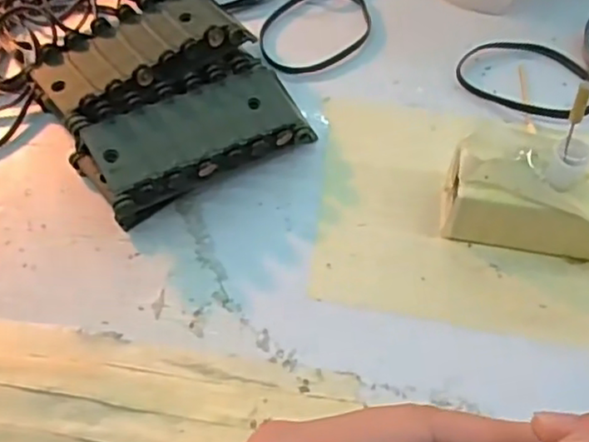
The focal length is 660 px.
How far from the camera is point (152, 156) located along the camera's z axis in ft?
0.874

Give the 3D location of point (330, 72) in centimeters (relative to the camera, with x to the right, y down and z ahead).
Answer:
(1.8, -7.5, 33.0)

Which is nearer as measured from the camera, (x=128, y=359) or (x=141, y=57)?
(x=128, y=359)

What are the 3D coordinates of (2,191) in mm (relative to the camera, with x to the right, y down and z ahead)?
(-127, -13, 294)

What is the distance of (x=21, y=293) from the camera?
26.7 centimetres

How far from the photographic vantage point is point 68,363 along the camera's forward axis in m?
0.247

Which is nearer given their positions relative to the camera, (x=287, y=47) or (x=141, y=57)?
(x=141, y=57)

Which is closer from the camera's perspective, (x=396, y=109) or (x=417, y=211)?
(x=417, y=211)

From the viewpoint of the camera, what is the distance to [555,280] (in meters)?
0.264

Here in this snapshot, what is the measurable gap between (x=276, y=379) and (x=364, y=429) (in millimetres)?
82

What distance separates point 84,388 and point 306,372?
8.0 centimetres

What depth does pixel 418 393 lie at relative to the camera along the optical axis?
24.1cm

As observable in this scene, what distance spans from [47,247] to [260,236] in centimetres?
8.8

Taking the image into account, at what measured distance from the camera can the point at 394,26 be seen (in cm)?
34.7

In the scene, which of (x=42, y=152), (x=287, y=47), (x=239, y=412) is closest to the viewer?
(x=239, y=412)

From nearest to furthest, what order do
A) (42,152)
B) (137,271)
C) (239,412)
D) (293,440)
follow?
(293,440) < (239,412) < (137,271) < (42,152)

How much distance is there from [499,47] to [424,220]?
4.63 inches

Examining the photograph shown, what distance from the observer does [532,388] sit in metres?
0.241

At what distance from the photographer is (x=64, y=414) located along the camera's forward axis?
234mm

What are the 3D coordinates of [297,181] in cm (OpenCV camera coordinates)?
(0.1, -1.8, 29.3)

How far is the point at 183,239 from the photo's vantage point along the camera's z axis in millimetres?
279

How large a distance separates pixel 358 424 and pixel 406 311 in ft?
0.316

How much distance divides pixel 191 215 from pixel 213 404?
0.083 m
